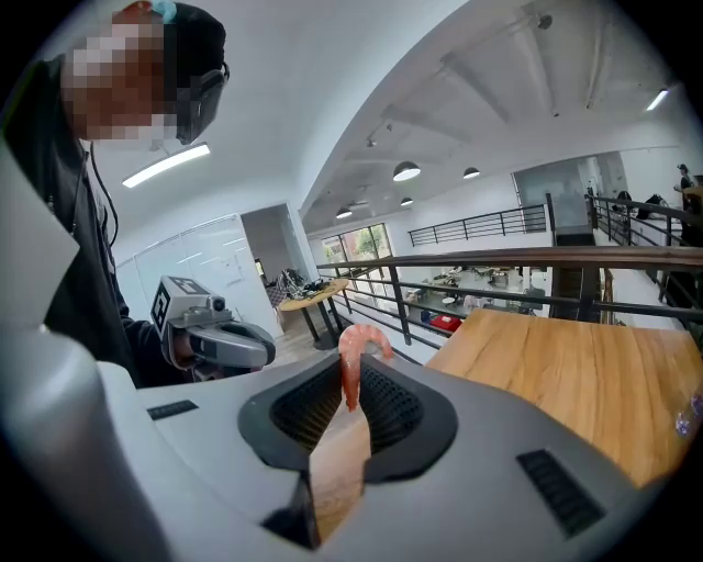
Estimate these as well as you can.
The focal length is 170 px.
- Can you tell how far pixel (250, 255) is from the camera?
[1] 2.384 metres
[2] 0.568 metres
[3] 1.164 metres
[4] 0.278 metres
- 1
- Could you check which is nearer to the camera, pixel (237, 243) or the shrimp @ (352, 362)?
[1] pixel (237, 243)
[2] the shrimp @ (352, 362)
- 2
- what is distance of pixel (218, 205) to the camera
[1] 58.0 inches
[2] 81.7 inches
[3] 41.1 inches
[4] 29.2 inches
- 2
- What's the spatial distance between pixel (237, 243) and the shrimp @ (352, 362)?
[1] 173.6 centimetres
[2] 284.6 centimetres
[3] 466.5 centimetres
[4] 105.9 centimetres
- 2
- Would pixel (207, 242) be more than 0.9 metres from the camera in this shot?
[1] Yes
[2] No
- 1
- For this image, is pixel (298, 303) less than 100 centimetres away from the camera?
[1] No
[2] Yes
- 1
